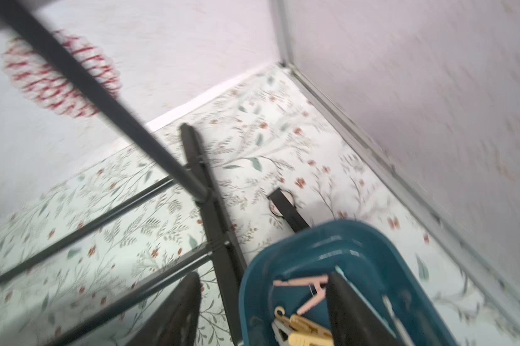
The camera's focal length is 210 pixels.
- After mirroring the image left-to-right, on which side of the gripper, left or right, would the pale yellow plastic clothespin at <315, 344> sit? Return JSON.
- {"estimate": "left"}
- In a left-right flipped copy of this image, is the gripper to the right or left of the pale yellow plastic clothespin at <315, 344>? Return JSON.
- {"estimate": "right"}
